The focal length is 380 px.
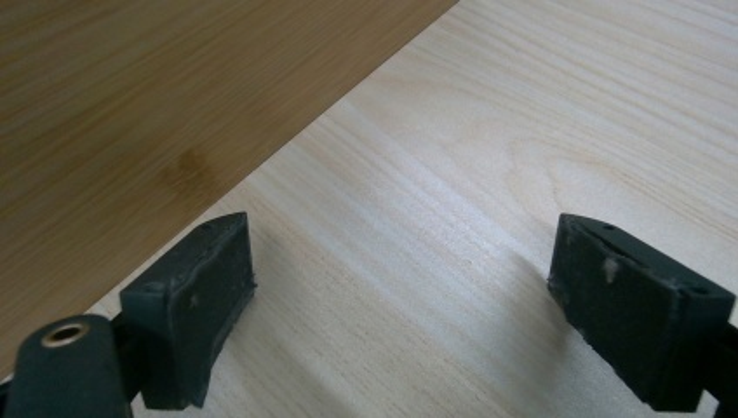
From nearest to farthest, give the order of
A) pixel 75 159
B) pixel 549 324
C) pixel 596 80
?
pixel 75 159 → pixel 549 324 → pixel 596 80

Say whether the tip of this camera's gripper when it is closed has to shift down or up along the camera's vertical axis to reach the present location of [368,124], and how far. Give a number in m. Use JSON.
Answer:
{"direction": "up", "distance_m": 0.036}

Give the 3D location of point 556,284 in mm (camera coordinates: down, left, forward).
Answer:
(20, -49, 98)

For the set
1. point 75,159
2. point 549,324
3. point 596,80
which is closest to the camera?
point 75,159

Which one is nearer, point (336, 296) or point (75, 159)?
point (75, 159)

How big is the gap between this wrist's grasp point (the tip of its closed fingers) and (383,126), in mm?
39

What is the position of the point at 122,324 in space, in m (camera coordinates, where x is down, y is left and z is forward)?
(0.019, 0.040, 0.061)

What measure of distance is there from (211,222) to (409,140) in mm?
71

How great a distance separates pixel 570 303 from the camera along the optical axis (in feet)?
0.276

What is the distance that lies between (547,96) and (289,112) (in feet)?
0.302

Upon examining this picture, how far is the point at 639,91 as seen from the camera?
0.454 feet

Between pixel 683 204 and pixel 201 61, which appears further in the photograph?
pixel 683 204

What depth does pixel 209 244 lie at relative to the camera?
2.87 inches

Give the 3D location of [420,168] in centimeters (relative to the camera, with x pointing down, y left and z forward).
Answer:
(-1.3, -1.7, 12.2)

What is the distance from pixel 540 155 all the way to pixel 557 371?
2.62 inches

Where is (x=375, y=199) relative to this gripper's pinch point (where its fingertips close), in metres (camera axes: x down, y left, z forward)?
(-0.009, 0.007, 0.004)

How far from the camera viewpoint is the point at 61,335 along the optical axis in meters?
0.056

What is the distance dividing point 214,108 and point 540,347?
10.2 centimetres

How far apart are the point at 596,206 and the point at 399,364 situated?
0.076 meters

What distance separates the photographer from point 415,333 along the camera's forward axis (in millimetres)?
97

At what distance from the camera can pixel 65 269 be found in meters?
0.087

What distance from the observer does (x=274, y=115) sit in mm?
113

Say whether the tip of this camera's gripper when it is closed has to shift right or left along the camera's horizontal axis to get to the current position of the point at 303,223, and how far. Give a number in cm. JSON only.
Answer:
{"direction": "left", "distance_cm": 2.8}

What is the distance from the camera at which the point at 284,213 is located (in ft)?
0.374

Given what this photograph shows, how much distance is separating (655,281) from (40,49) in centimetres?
10.7

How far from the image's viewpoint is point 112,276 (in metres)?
0.100

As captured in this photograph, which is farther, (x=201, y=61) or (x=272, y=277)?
(x=272, y=277)
